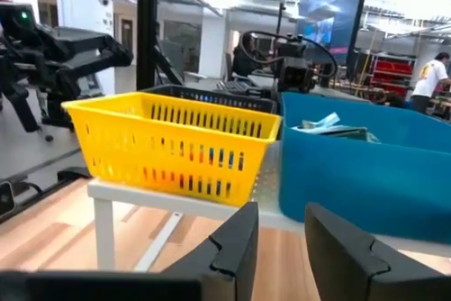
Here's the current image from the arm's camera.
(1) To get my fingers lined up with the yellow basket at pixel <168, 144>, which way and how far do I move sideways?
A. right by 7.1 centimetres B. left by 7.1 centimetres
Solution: B
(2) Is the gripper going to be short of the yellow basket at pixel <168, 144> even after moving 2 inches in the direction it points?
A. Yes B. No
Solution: A
